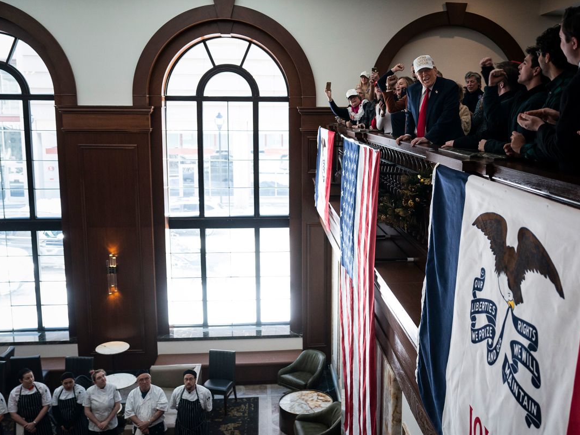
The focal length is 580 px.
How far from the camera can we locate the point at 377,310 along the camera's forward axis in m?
4.60

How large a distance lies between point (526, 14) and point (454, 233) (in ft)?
29.2

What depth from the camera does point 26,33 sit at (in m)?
10.2

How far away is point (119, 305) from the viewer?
10.8 metres

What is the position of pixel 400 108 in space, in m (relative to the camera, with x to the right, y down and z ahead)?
(1.03, -1.02, 5.38)

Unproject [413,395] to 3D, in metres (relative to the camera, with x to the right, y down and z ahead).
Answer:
(0.76, 1.10, 3.54)

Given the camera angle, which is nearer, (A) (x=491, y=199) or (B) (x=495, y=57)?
(A) (x=491, y=199)

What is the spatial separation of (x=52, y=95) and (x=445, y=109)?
8.64 meters

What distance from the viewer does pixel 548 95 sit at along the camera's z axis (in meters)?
2.80

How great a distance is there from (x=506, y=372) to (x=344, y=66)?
29.1 ft

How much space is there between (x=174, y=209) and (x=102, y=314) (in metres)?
2.36

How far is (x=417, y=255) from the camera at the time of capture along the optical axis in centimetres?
506

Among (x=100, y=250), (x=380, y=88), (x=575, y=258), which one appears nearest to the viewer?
(x=575, y=258)

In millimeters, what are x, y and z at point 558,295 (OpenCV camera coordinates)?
(819, 238, 1741)

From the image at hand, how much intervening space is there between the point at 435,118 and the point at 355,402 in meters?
3.18

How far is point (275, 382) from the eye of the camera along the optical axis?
11.1 meters

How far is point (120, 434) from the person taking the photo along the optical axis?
9416mm

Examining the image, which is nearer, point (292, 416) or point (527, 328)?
point (527, 328)

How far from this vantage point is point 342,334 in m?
7.06

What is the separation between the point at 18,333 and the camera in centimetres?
1137

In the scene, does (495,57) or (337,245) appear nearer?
(337,245)

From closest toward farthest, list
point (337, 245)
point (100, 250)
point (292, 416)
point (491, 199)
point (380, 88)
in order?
point (491, 199), point (380, 88), point (337, 245), point (292, 416), point (100, 250)

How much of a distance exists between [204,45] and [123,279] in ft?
15.1
